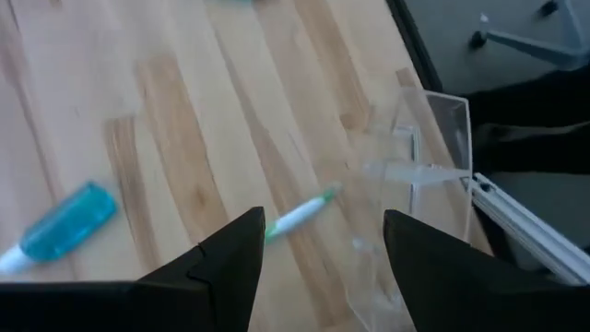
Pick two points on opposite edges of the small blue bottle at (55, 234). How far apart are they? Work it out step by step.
Physical span ≈ 3.8 cm
Edge pixels: (42, 217), (69, 251)
Apparent span = √((69 − 42)² + (251 − 217)²) = 43 px
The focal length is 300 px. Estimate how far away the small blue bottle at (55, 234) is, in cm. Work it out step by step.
Depth = focal length × physical span / apparent span = 300 × 3.8 / 43 = 26.5 cm
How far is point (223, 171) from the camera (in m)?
0.283
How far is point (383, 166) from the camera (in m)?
0.297
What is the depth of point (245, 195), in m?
0.281
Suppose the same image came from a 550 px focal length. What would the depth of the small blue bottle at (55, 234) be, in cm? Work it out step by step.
Depth = focal length × physical span / apparent span = 550 × 3.8 / 43 = 48.6 cm
